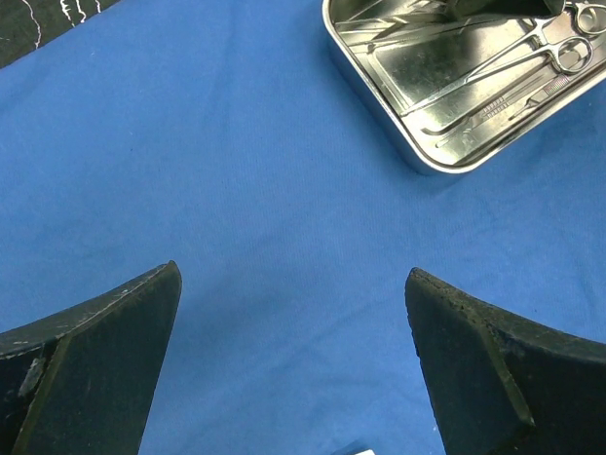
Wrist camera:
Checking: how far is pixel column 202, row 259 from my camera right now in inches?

11.0

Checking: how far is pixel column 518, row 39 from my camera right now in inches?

12.0

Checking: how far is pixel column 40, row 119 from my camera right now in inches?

11.3

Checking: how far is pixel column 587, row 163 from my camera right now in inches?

11.6

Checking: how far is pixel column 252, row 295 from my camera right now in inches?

11.0

